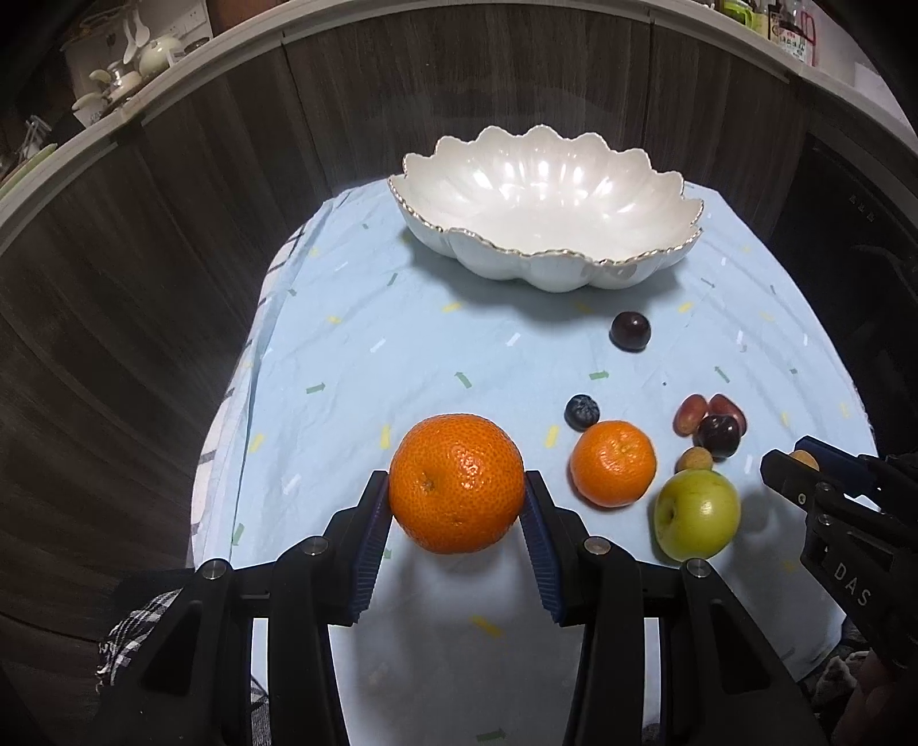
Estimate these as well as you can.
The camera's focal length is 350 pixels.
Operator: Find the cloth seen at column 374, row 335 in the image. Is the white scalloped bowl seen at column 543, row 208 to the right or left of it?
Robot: right
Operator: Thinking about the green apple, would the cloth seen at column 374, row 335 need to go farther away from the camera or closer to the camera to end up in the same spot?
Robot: closer
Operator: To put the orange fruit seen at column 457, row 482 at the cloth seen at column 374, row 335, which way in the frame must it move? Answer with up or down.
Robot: up
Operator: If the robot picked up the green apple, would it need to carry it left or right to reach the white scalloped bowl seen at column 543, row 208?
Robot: left
